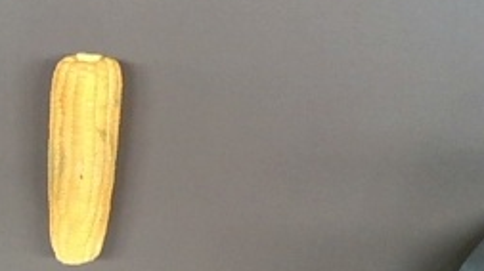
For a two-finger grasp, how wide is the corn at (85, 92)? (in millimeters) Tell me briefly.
To grasp the corn at (85, 92), the gripper must open about 47mm.

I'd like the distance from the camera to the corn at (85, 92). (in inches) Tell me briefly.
The corn at (85, 92) appears at a camera distance of 20.4in.

